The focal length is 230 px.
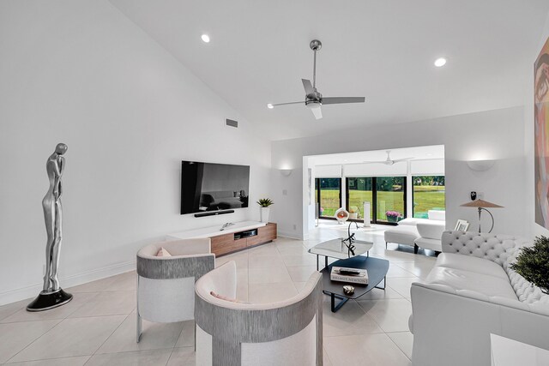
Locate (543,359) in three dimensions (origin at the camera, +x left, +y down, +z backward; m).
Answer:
(-1.16, 0.76, -1.00)

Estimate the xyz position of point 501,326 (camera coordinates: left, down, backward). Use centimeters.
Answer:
(-143, 90, -145)

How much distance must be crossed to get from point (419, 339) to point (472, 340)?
0.32 meters

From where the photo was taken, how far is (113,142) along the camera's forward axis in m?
3.86

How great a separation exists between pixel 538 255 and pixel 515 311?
48cm

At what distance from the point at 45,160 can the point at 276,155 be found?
4.96 meters

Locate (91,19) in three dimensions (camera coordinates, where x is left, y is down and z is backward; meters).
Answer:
(2.87, -2.57, -3.62)

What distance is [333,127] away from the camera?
18.6 ft

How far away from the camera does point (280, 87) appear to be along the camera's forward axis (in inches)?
183

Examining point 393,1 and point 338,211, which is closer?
point 393,1

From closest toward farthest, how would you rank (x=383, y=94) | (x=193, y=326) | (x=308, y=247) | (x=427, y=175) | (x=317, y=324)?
(x=317, y=324), (x=193, y=326), (x=383, y=94), (x=308, y=247), (x=427, y=175)

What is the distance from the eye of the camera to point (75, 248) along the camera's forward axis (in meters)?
3.48

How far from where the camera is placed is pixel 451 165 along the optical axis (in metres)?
4.46

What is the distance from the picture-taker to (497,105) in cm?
395

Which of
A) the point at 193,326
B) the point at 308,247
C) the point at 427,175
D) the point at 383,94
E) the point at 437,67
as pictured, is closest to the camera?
the point at 193,326

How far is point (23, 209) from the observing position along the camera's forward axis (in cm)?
305

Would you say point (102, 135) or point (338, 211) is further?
point (338, 211)

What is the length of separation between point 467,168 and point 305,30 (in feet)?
12.6

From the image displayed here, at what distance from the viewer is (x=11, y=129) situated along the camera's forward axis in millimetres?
2971

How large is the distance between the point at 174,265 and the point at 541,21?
15.8ft

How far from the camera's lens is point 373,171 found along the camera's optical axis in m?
8.96

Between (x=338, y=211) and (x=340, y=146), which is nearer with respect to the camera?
(x=340, y=146)

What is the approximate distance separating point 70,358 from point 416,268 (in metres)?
4.77
